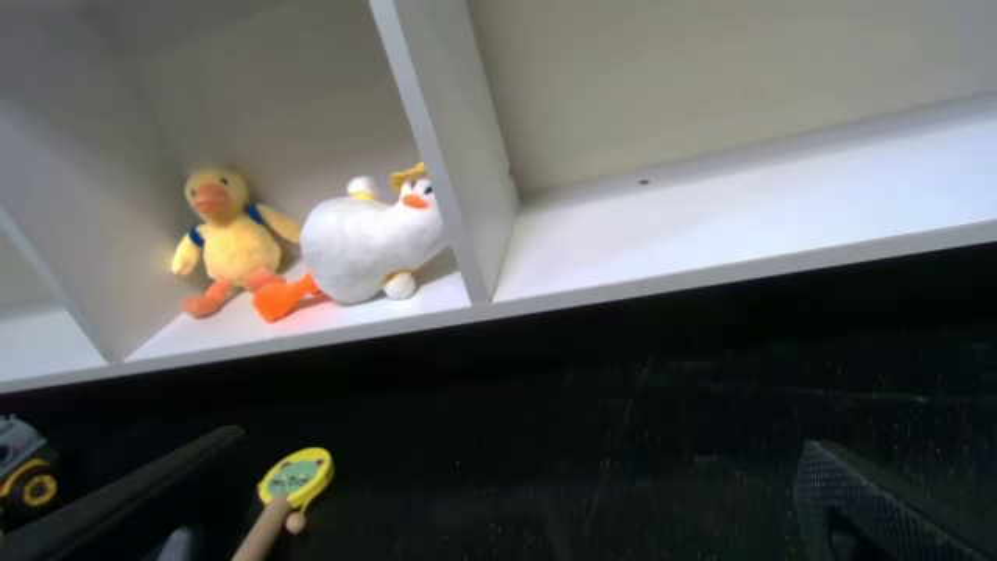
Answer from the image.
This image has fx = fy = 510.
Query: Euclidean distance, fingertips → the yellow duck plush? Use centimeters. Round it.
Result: 43
